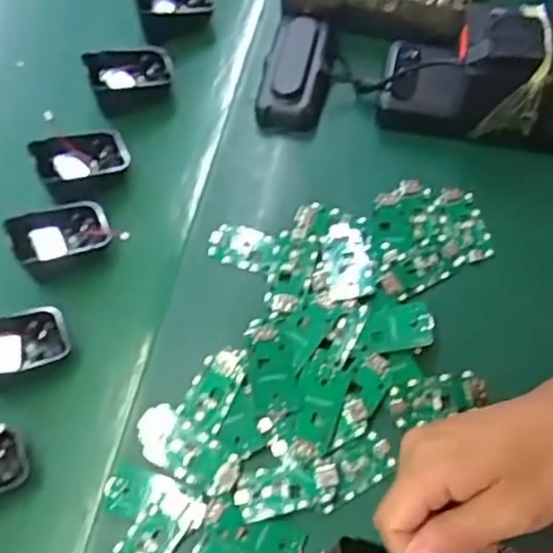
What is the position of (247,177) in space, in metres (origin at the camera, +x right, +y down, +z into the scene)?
(-0.023, -0.076, 0.542)

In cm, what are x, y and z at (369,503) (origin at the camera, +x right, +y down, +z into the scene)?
(5.9, 14.5, 42.1)

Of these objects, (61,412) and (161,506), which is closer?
(161,506)

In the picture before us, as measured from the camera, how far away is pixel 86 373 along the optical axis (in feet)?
1.647

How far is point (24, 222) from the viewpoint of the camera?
50.4cm

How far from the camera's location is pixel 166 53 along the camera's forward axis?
60.8 cm

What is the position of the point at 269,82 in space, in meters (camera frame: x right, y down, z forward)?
(-0.005, -0.149, 0.552)

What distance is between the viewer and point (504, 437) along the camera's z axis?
31.2 centimetres

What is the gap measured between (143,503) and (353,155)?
319mm

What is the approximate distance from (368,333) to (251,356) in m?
0.082

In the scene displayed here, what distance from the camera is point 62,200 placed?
1.748 feet

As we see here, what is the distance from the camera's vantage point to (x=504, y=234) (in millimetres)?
521

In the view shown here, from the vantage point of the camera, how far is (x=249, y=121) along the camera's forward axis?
572 millimetres

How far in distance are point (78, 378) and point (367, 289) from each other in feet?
0.724

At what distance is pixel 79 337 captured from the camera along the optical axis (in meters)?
0.507

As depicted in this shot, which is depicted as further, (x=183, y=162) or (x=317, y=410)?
(x=183, y=162)

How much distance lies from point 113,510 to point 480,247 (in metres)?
0.317

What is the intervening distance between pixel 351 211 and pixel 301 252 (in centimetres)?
5.7

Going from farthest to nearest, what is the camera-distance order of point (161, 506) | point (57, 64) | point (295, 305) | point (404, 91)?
1. point (57, 64)
2. point (404, 91)
3. point (295, 305)
4. point (161, 506)

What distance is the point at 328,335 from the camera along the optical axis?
470 millimetres

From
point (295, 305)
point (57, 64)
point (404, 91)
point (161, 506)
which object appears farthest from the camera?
point (57, 64)

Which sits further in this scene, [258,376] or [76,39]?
[76,39]

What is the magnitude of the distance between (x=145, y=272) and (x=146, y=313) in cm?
3.1
